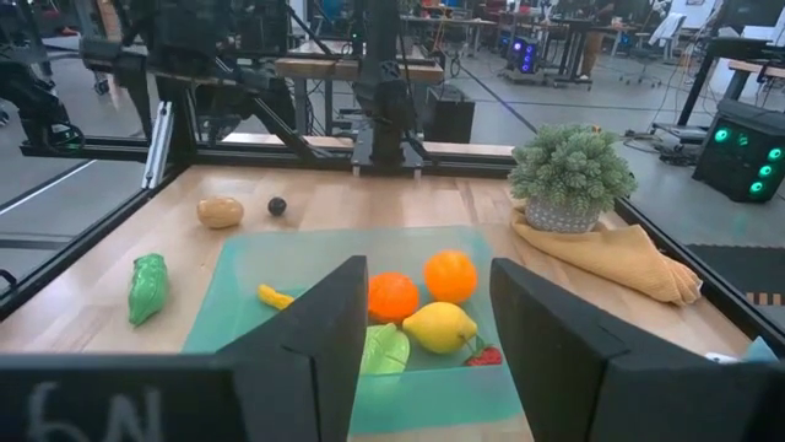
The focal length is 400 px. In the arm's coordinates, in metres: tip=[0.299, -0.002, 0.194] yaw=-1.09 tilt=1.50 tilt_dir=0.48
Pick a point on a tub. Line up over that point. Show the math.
Tub: at (245, 264)
Where the gripper would land: below the picture
Error right in the picture ≈ -0.149 m
Error up in the picture ≈ 0.246 m
Picture right, in the arm's axes = (cos(yaw), sin(yaw)) = (cos(-1.09), sin(-1.09)) = (0.462, -0.887)
Picture up, in the arm's axes = (-sin(yaw), cos(yaw)) = (0.887, 0.462)
Move = error right × picture right + error up × picture up = -0.149 × (0.462, -0.887) + 0.246 × (0.887, 0.462) = (0.149, 0.246) m
Target = tip + move = (0.299, -0.002) + (0.149, 0.246) = (0.448, 0.244) m
Distance to move = √(0.149² + 0.246²) = 0.288 m
Lined up before moving (within 0.02 m)? 0.288 ≥ 0.02, so no
